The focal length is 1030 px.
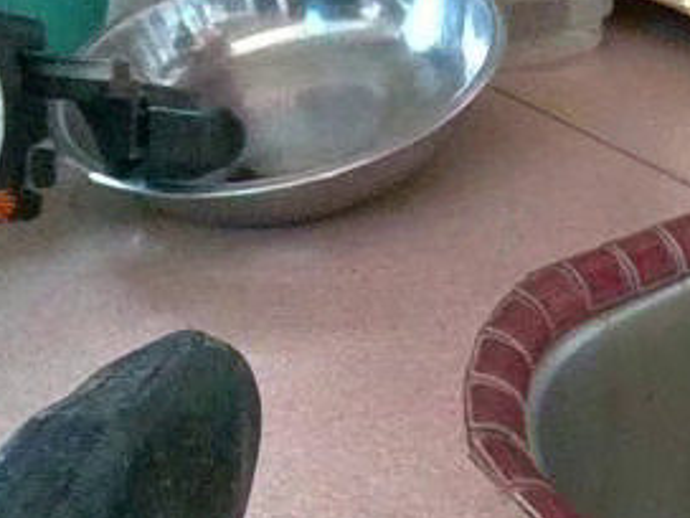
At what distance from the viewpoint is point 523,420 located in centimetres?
25.4

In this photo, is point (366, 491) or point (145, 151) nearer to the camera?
point (366, 491)

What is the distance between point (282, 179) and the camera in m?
0.32

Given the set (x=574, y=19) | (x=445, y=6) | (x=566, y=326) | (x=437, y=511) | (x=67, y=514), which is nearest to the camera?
(x=67, y=514)

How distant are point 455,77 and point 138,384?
11.78 inches

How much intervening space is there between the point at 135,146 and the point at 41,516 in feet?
0.88

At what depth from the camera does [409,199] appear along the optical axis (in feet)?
1.14

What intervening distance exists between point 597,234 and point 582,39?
165mm

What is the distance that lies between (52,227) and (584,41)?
241 millimetres

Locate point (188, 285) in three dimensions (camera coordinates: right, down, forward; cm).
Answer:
(-4.6, 0.9, 31.6)

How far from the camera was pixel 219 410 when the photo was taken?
93mm

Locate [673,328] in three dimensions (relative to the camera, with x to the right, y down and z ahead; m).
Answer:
(0.104, 0.022, 0.311)

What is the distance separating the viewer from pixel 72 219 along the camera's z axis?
0.37 metres

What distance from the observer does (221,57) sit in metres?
0.42

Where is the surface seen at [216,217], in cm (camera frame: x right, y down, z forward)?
(-4.0, -1.3, 33.5)

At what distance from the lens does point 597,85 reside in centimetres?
42.7

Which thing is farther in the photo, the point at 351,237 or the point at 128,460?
the point at 351,237

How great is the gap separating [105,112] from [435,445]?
5.98 inches

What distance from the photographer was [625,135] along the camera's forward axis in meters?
0.38

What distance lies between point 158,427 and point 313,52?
1.148 feet

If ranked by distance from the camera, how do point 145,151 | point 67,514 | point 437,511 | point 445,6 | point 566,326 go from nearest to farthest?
point 67,514, point 437,511, point 566,326, point 145,151, point 445,6

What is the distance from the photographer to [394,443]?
24.0cm

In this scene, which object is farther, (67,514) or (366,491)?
(366,491)
